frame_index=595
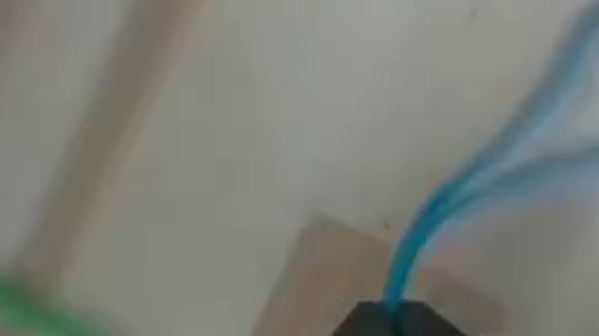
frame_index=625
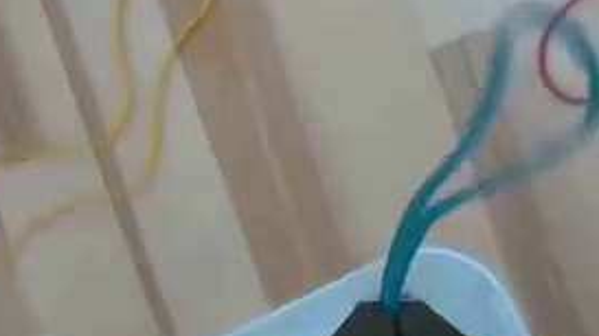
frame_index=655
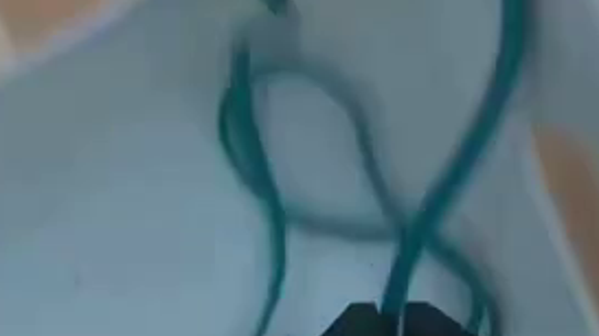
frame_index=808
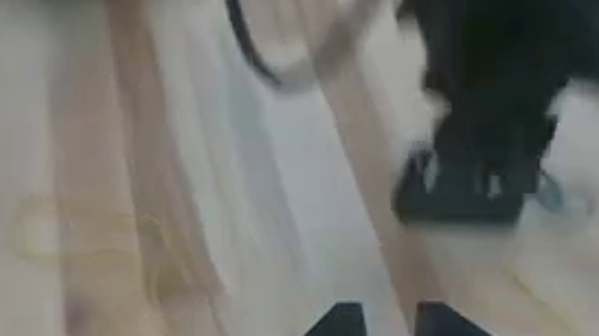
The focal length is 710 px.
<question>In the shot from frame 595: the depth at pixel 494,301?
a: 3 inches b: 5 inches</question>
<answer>b</answer>
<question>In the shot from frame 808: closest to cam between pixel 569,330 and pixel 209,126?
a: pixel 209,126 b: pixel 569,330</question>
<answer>b</answer>
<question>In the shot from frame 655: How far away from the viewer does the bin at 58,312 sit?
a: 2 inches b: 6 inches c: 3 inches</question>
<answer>b</answer>
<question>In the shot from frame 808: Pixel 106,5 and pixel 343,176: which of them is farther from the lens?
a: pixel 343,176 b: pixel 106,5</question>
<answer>b</answer>
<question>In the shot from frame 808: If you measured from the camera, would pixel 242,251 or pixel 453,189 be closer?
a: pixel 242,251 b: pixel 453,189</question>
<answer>b</answer>
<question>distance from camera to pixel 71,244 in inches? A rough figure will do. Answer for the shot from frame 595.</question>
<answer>5 inches</answer>
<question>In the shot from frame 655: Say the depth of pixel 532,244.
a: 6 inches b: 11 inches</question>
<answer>a</answer>
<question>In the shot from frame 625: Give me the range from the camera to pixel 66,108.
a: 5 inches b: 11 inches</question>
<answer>b</answer>
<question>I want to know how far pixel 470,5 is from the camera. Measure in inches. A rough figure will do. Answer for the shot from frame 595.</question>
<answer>5 inches</answer>
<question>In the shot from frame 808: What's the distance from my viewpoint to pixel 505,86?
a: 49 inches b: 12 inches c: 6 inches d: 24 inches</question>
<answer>b</answer>
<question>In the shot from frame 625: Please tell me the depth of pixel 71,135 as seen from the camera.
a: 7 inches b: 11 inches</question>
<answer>b</answer>
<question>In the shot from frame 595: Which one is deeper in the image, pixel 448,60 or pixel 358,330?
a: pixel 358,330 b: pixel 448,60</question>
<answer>b</answer>
